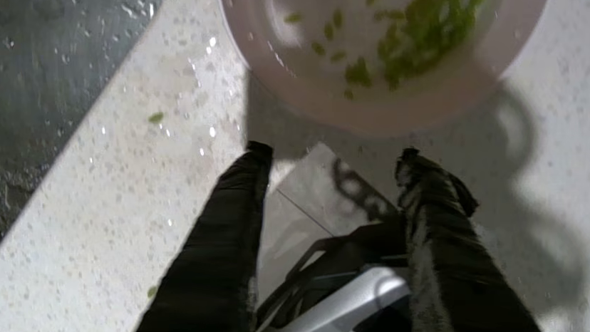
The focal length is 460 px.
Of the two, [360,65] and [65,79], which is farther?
[65,79]

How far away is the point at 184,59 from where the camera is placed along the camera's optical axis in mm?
241

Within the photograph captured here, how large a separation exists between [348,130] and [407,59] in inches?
1.75

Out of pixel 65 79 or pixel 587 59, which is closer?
pixel 587 59

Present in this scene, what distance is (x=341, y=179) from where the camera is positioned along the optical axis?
25.4 centimetres

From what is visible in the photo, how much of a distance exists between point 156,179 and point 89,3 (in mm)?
247

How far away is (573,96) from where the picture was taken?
23.2cm

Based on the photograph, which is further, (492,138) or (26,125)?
(26,125)

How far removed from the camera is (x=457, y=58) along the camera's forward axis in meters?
0.23

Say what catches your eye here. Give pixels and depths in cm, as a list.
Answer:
- bowl [397, 101]: 23.8 cm

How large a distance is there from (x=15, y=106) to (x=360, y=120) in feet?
1.27

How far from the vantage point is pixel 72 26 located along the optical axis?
433 mm

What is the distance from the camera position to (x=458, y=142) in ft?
0.80

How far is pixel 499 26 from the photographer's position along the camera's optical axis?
226 millimetres

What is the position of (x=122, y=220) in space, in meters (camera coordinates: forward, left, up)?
(0.269, 0.102, -0.032)

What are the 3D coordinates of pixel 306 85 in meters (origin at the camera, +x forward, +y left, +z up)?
(0.240, -0.005, 0.041)

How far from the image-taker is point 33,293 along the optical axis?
29.0cm

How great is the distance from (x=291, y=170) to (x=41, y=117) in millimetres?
329
